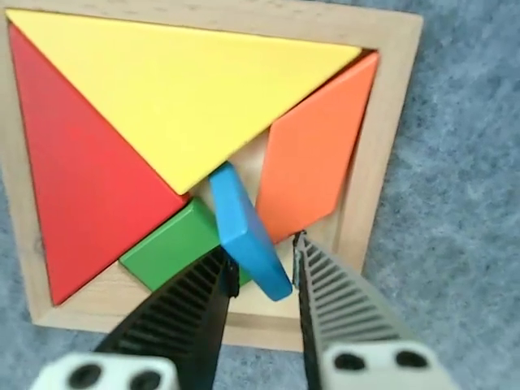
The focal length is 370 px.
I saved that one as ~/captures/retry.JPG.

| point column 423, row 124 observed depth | 11.7 cm. |
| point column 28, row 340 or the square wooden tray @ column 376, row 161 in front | The square wooden tray @ column 376, row 161. |
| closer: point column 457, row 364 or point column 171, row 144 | Point column 171, row 144. |
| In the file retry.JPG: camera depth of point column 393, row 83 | 10.4 cm. |
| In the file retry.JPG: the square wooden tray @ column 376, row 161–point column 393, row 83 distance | 2.3 cm. |
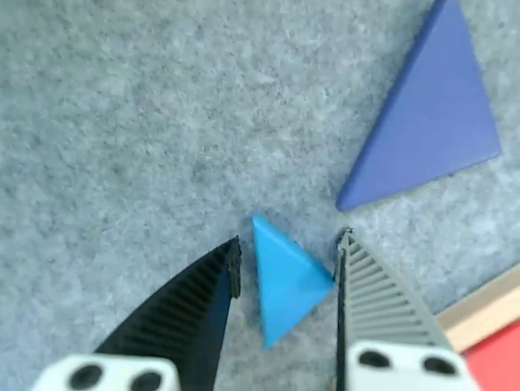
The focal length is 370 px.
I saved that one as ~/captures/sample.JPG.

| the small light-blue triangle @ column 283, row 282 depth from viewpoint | 11.7 cm. |
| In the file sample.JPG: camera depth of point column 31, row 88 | 11.0 cm. |
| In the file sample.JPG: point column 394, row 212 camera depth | 11.7 cm. |
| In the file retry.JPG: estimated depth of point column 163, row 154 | 11.3 cm. |
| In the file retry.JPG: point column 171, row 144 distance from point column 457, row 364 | 14.8 cm. |
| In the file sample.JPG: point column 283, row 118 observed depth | 11.0 cm. |
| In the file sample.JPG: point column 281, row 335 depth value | 12.4 cm. |
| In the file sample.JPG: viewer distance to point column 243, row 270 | 12.6 cm. |
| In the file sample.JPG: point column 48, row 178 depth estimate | 11.8 cm. |
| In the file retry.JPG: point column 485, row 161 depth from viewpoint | 12.1 cm. |
